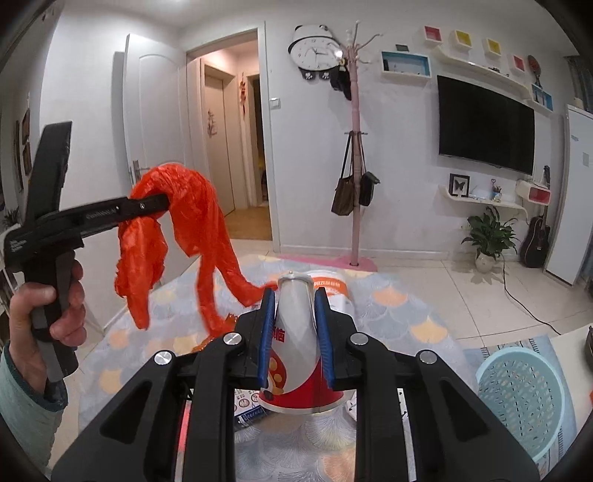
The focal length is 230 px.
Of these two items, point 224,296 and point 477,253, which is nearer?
point 224,296

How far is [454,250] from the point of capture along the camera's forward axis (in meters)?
1.646

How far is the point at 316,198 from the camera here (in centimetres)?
177.8

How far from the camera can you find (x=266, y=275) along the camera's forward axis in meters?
0.430

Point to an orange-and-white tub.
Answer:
(329, 287)

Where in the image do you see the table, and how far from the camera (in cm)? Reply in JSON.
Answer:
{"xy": [407, 333], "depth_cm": 27.1}

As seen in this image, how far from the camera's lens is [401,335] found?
0.271 metres

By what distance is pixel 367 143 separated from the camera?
1.504 meters

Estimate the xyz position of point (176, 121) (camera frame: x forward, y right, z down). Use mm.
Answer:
(1586, -1035, -1045)

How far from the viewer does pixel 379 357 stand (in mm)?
65

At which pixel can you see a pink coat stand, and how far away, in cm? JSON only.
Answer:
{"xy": [356, 231], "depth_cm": 158.0}

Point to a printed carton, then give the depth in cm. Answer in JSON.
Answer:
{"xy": [248, 408], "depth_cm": 17.7}

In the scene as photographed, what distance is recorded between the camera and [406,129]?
54.28 inches

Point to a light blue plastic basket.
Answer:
(519, 393)

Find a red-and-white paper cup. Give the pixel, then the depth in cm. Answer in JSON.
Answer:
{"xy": [296, 345], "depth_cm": 9.5}

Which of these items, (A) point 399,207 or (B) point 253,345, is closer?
(B) point 253,345

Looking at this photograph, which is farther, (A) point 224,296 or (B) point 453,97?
(B) point 453,97

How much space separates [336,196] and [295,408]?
1.422 m

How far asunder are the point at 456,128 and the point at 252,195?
110.64 inches

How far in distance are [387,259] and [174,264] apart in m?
1.790

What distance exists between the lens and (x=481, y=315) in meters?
1.074

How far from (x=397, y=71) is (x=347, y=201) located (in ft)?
3.506

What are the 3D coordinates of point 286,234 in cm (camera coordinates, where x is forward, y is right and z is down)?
(198.9, -8.2, -6.0)
